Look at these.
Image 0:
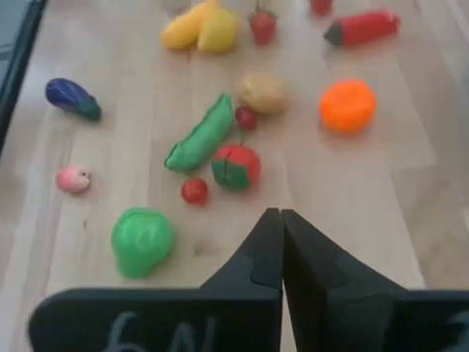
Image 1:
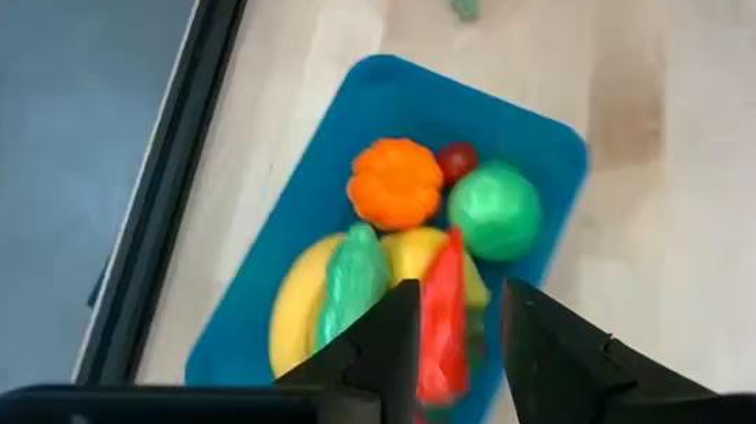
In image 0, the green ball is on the left.
